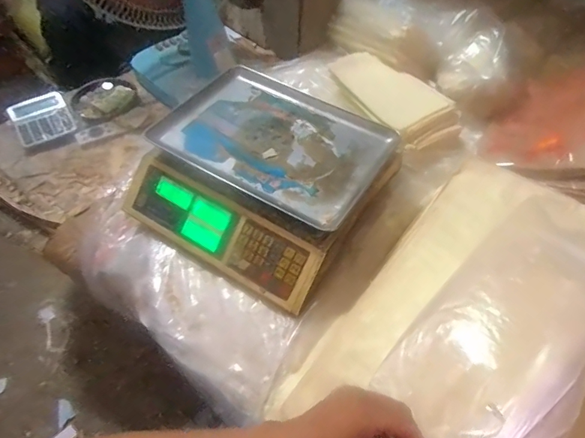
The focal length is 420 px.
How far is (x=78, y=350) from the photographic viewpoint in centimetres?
109.6

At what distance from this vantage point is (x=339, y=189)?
60.3 cm

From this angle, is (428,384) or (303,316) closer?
(428,384)

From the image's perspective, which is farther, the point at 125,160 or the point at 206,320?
the point at 125,160

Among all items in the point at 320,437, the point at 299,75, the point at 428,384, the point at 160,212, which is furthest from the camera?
the point at 299,75

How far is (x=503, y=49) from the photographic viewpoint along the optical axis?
0.775 meters

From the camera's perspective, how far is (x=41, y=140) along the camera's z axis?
2.825 ft

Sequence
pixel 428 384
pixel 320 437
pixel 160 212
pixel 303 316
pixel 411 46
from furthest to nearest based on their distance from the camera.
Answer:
pixel 411 46
pixel 160 212
pixel 303 316
pixel 428 384
pixel 320 437

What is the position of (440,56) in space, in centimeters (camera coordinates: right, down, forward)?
(29.0, -31.8, 81.2)

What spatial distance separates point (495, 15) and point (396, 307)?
30.06 inches

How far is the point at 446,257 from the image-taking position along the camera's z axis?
557mm

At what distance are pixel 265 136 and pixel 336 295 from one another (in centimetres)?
27.2

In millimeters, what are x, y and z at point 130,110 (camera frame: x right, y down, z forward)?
(-336, -227, 922)

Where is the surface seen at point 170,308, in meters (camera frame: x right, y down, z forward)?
(-0.169, 0.126, 0.609)

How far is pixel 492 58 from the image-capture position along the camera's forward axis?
754mm

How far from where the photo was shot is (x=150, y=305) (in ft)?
2.005

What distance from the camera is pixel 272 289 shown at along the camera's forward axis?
23.21 inches

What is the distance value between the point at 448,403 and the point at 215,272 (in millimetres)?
388

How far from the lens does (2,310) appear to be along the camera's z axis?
1195 millimetres

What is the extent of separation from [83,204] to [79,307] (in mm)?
465

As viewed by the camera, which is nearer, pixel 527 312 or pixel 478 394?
pixel 478 394

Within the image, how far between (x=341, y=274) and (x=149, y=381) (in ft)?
2.226

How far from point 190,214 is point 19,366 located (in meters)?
0.773
